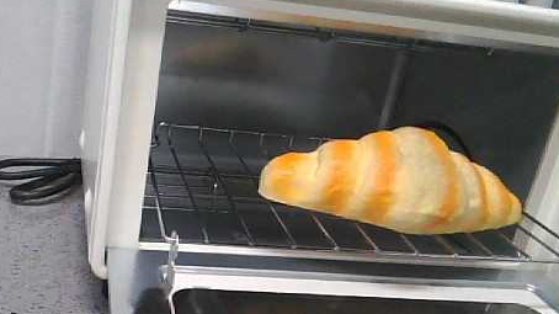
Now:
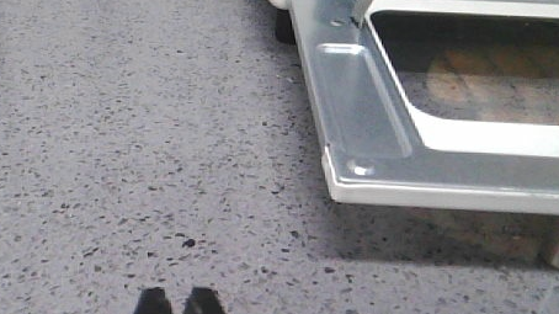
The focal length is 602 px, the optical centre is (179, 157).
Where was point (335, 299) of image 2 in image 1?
out of view
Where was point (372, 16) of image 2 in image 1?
[174, 295]
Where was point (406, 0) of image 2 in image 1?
[202, 278]
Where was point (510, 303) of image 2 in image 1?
out of view
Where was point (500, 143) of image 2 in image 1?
out of view
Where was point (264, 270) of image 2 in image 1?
out of view
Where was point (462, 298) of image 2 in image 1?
out of view
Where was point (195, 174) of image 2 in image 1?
out of view
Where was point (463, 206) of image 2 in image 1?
out of view
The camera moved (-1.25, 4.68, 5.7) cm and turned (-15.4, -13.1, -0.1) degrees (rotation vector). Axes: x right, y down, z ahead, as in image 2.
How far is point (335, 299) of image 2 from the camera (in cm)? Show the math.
In image 1: out of view, so can't triangulate
Estimated depth ≈ 17.6 cm
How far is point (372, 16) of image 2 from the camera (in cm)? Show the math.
In image 1: (174, 295)
Lens distortion: small
With the camera's turn undone = (174, 295) rotated by (15.4, 13.1, 0.1) degrees = (313, 132)
Disparity in y = 132 - 16 = 116 px
Pixels from centre = 132 - 157 = -25 px
Depth = (focal length × move down - pixels from centre × move ahead) / disparity = (602 × 4.68 - (-25) × 5.7) / 116 = (2817.36 - (-142.5)) / 116 = 2959.86 / 116 = 25.5 cm
